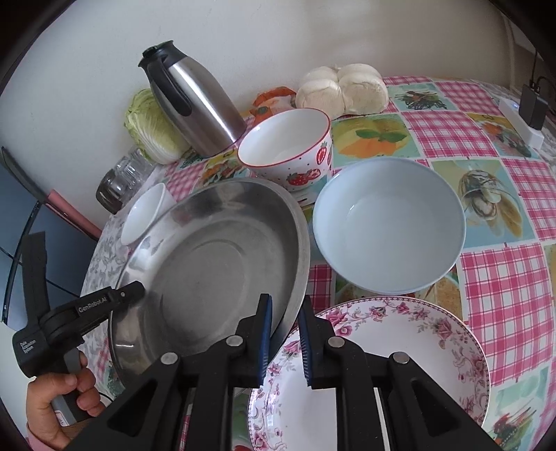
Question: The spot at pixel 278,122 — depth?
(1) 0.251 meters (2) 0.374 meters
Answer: 1

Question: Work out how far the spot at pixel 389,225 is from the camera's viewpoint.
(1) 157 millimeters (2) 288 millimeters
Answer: 1

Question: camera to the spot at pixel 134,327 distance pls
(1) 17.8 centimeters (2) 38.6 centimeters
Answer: 1

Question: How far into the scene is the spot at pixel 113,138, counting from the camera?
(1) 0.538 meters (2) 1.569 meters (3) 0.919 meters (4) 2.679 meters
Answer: 1

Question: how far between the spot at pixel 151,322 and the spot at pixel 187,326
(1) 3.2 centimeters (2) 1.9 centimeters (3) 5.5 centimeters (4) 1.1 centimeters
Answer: 3

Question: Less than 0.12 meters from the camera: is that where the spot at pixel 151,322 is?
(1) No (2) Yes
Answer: 1

